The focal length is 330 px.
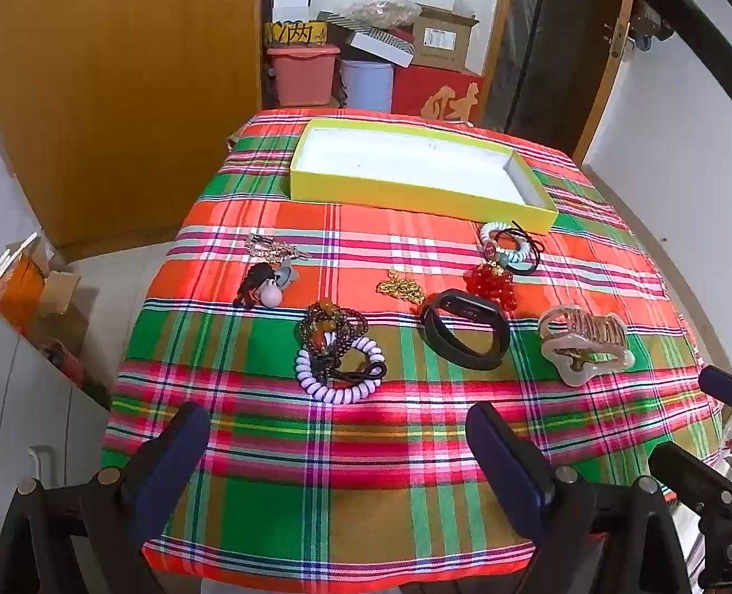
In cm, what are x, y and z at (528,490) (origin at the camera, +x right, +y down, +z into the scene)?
(4.1, 4.6, 6.4)

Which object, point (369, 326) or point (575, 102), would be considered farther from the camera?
point (575, 102)

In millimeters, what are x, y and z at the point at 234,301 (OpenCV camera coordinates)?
(-94, 3, 224)

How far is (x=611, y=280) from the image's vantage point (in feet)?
0.995

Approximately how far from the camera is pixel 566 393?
0.686 ft

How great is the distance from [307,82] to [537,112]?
5.228 ft

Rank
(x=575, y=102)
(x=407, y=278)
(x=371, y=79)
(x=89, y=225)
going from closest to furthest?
(x=407, y=278)
(x=89, y=225)
(x=371, y=79)
(x=575, y=102)

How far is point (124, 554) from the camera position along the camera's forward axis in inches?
1.39

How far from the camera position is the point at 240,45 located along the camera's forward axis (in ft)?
1.834

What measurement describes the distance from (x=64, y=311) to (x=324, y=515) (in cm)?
73.6

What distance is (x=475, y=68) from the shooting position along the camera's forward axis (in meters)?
1.171

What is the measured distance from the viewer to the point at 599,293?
28.6 centimetres

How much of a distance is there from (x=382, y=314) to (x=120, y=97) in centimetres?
84.0

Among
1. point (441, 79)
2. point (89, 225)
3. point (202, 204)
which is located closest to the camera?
point (202, 204)

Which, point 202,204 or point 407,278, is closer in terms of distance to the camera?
point 407,278

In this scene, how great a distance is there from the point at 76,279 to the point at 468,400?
2.741 ft

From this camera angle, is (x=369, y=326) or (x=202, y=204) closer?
(x=369, y=326)

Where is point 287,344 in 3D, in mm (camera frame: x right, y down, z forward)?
(-51, 31, 210)

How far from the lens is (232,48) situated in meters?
0.559

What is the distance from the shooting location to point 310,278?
24.9cm

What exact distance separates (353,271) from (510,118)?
202.3 centimetres

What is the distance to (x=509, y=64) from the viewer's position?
4.615 feet

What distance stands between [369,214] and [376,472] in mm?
225
